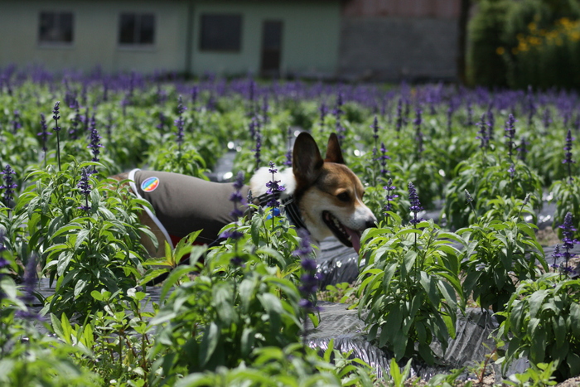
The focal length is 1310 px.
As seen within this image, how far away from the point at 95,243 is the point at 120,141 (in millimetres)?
7120

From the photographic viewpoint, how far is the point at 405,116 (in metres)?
17.0

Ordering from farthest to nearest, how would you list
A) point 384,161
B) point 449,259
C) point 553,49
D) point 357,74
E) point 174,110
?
1. point 357,74
2. point 553,49
3. point 174,110
4. point 384,161
5. point 449,259

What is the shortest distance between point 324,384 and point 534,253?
12.1ft

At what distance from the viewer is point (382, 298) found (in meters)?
7.13

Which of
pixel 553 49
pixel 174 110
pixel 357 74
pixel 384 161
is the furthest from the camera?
pixel 357 74

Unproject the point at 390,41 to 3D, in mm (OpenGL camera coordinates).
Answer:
(4262, 6455, -55531)

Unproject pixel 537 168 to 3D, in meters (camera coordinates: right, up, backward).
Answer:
(2.75, 0.28, -14.56)

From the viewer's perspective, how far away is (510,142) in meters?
11.2

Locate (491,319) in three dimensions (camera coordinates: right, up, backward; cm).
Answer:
(126, -79, -820)

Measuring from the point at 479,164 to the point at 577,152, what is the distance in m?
3.34

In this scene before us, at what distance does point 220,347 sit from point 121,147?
9.36 meters

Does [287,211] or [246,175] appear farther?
[246,175]

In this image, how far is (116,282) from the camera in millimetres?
7273

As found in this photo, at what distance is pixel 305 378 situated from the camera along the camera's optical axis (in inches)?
165

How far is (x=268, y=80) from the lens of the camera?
50.5 meters

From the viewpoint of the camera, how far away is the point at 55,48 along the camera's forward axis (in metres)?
56.6

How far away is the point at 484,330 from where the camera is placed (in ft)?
26.4

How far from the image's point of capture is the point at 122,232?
23.6 ft

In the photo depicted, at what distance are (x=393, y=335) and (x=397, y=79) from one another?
47.0 m

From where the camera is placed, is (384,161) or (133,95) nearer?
(384,161)

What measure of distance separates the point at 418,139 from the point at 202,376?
1007 cm

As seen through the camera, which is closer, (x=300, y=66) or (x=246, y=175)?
(x=246, y=175)
